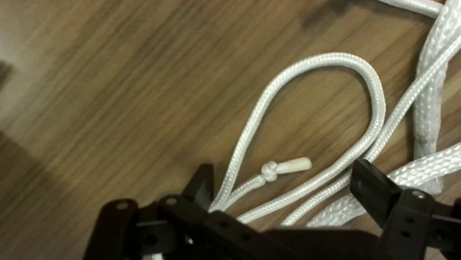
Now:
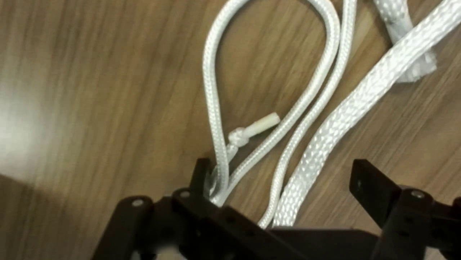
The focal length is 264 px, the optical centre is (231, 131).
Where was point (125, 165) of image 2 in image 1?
[146, 178]
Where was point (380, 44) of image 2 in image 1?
[403, 154]
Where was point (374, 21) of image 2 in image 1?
[406, 134]
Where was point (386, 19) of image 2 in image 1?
[417, 137]
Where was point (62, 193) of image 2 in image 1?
[70, 183]
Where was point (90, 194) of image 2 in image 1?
[97, 195]
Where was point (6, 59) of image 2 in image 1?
[88, 42]
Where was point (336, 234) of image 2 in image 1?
on the gripper
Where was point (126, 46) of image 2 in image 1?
[203, 74]
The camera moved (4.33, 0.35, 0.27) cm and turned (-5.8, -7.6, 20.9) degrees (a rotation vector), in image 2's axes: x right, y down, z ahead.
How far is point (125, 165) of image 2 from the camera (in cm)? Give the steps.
Match in image 1: (146, 178)
Lens distortion: small
With the camera's turn undone = (146, 178) rotated by (5.8, 7.6, -20.9) degrees = (200, 170)
Parallax in x = 200 - 125 = 75 px
Pixels from centre = 200 - 231 = -31 px
Depth = (focal length * move right - pixels from centre * move ahead) / parallax = (264 * 4.33 - (-31) * 0.27) / 75 = (1143.12 - (-8.37)) / 75 = 1151.49 / 75 = 15.4 cm
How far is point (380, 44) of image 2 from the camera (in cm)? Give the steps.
Match in image 1: (403, 154)
Lens distortion: small
With the camera's turn undone = (403, 154) rotated by (5.8, 7.6, -20.9) degrees = (450, 52)
Parallax in x = 450 - 380 = 70 px
Pixels from centre = 450 - 231 = 219 px
Depth = (focal length * move right - pixels from centre * move ahead) / parallax = (264 * 4.33 - 219 * 0.27) / 70 = (1143.12 - 59.13) / 70 = 1083.99 / 70 = 15.5 cm
